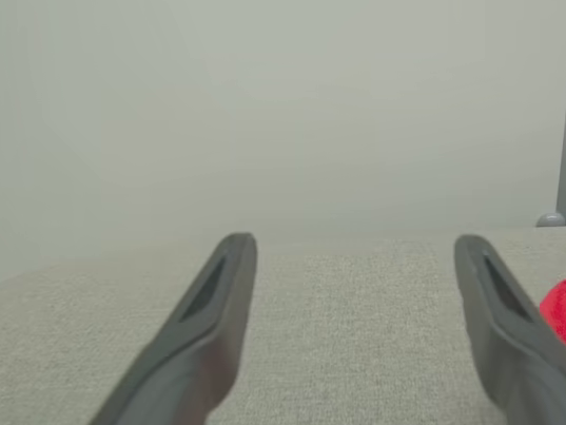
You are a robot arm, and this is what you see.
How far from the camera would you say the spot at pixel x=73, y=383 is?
About 13.3 inches
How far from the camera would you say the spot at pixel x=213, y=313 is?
About 3.2 inches
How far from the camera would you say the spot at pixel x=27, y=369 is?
About 14.3 inches
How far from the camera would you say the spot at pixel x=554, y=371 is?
About 2.7 inches
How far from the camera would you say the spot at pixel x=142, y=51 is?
About 28.7 inches
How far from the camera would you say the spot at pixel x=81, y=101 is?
About 30.8 inches
